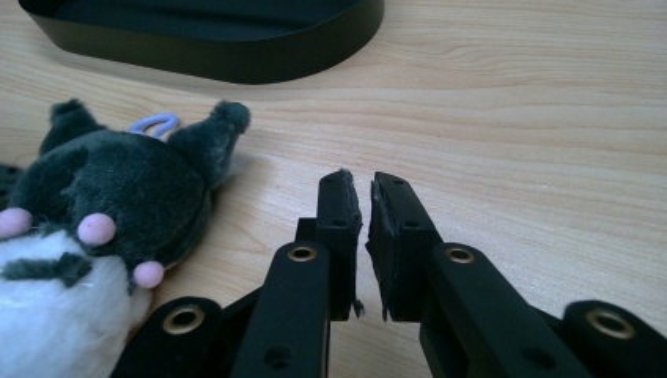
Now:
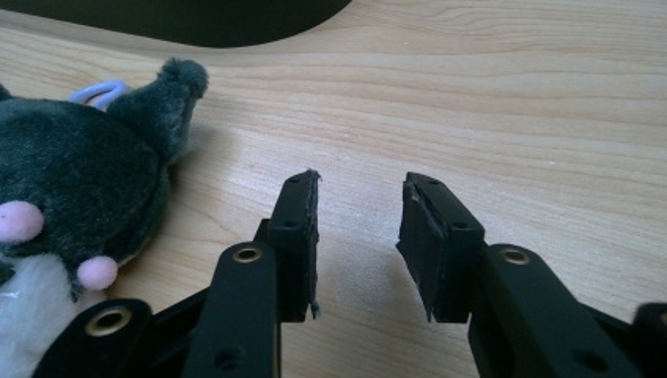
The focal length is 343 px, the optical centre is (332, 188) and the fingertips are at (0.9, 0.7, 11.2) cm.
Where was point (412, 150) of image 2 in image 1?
[417, 174]
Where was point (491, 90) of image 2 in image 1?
[492, 121]
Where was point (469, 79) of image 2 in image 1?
[472, 111]
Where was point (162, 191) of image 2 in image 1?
[204, 211]
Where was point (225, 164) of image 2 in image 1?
[256, 185]
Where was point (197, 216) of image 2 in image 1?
[232, 229]
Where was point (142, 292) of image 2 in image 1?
[184, 291]
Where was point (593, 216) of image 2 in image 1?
[581, 235]
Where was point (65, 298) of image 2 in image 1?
[123, 291]
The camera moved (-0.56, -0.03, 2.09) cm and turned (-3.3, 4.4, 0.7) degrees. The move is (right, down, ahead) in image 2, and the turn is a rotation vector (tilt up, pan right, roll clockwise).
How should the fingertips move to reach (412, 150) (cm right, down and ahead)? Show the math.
In image 1: (417, 174)
Lens distortion: small
With the camera's turn undone = (417, 174) rotated by (3.3, -4.4, -0.7) degrees = (389, 154)
Disparity in x = 389 − 412 = -23 px
Pixels from centre = 389 − 332 = 57 px
Depth = (focal length × move right − pixels from centre × move ahead) / disparity = (343 × (-0.56) − 57 × 2.09) / (-23) = (-192.08 − 119.13) / (-23) = -311.21 / (-23) = 13.5 cm
Right of the camera = (x − centre x) × depth / focal length = (412 − 332) × 13.5 / 343 = 3.1 cm
Down from the camera = (y − centre y) × depth / focal length = (150 − 188) × 13.5 / 343 = -1.5 cm
From the fingertips = (right, down, depth) − fingertips = (3.1, -1.5, 13.5) − (0.9, 0.7, 11.2) = (2.2, -2.2, 2.3) cm
If I closed now, would that point be between the fingertips? no
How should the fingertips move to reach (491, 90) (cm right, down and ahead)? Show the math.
In image 1: (492, 121)
Lens distortion: small
With the camera's turn undone = (492, 121) rotated by (3.3, -4.4, -0.7) degrees = (462, 101)
Disparity in x = 462 − 491 = -29 px
Pixels from centre = 462 − 332 = 130 px
Depth = (focal length × move right − pixels from centre × move ahead) / disparity = (343 × (-0.56) − 130 × 2.09) / (-29) = (-192.08 − 271.7) / (-29) = -463.78 / (-29) = 16.0 cm
Right of the camera = (x − centre x) × depth / focal length = (491 − 332) × 16.0 / 343 = 7.4 cm
Down from the camera = (y − centre y) × depth / focal length = (90 − 188) × 16.0 / 343 = -4.6 cm
From the fingertips = (right, down, depth) − fingertips = (7.4, -4.6, 16.0) − (0.9, 0.7, 11.2) = (6.5, -5.3, 4.8) cm
If I closed now, would that point be between the fingertips? no
